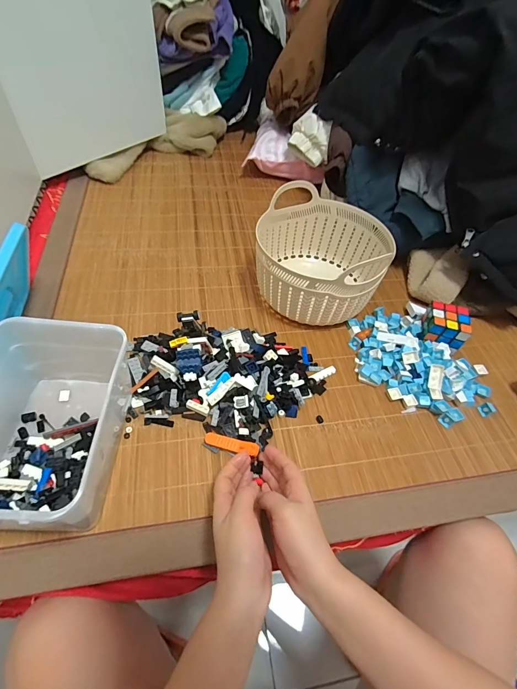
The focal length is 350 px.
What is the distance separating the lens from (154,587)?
1.319 ft

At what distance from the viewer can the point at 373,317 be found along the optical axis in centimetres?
62.4

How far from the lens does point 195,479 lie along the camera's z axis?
43.5cm

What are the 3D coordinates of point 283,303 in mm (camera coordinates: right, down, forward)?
(41, -67, 575)

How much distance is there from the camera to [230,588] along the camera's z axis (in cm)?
30.5

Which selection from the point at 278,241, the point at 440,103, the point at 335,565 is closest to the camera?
the point at 335,565

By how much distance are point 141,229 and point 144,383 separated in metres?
0.405

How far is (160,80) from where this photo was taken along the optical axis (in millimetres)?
858

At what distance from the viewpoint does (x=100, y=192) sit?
0.810 m

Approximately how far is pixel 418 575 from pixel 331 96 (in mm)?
913

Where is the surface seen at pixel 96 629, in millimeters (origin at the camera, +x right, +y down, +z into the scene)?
(-169, 297, 360)

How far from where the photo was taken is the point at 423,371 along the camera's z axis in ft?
1.779

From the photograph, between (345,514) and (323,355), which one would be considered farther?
(323,355)

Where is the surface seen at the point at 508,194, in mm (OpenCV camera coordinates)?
(413, -248, 571)

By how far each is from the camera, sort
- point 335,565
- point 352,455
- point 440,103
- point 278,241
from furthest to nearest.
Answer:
1. point 278,241
2. point 440,103
3. point 352,455
4. point 335,565

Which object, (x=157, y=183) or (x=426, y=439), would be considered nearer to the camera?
(x=426, y=439)

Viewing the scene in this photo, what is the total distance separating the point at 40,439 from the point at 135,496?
145 millimetres

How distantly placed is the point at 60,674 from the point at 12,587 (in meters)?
0.094

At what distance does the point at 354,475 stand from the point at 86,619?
33.8cm

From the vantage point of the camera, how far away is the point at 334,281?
49.7 cm

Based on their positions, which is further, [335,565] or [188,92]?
[188,92]

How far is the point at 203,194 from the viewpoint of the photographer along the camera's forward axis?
2.755 feet

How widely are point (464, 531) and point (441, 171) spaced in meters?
0.580
